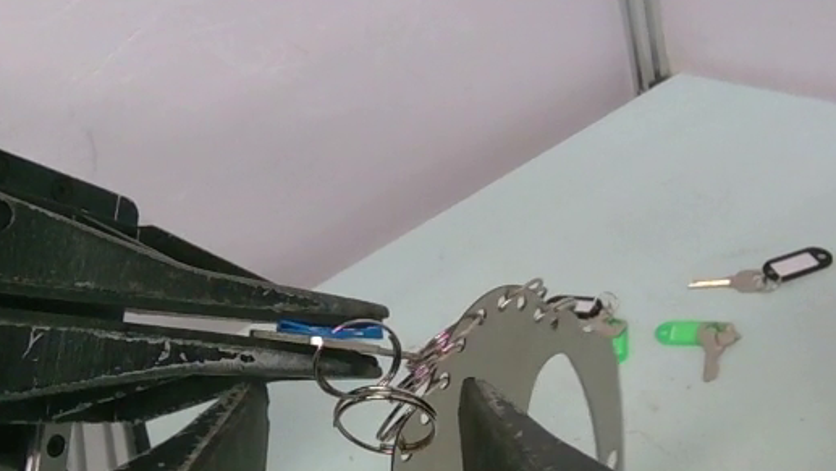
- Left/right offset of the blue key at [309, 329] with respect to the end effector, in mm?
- Left 11 mm
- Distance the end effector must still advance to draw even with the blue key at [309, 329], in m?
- 0.007 m
